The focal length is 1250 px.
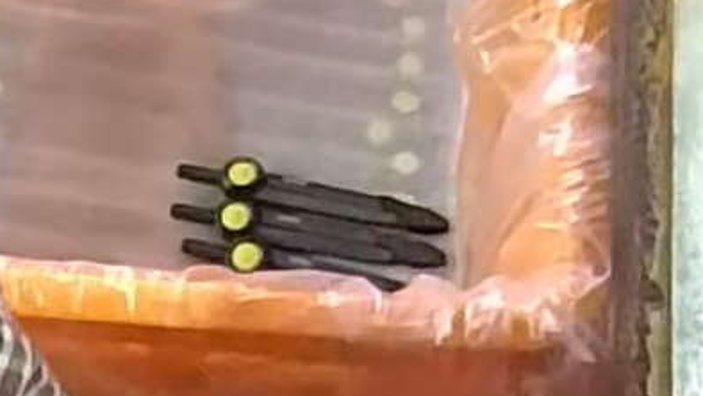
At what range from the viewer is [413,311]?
0.370m

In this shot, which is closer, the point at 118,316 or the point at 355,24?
the point at 118,316

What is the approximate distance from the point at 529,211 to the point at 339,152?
0.781ft

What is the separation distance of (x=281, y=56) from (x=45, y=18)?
0.125 meters

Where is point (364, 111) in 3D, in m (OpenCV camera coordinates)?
(0.007, -0.044, 0.635)

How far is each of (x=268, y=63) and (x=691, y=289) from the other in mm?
441

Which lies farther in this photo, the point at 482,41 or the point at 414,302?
the point at 482,41

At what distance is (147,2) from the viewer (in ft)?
2.121

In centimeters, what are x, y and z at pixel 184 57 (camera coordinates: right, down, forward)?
(-8.6, -7.2, 63.9)

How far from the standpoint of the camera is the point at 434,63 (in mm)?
634

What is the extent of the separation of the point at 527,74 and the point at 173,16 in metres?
0.271

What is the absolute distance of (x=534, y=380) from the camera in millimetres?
370

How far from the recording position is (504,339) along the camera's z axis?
14.46 inches

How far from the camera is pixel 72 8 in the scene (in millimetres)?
646

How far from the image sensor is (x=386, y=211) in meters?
0.604

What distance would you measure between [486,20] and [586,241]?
0.332ft

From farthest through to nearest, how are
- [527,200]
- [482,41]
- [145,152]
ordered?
1. [145,152]
2. [482,41]
3. [527,200]

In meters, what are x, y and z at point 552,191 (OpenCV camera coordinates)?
(0.062, -0.002, 0.393)

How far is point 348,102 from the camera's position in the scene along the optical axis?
637 mm

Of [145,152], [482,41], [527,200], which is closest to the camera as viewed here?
[527,200]

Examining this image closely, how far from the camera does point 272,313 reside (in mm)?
368

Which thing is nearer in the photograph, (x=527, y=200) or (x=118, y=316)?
(x=118, y=316)

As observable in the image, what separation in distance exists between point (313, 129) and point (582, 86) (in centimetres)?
24.9
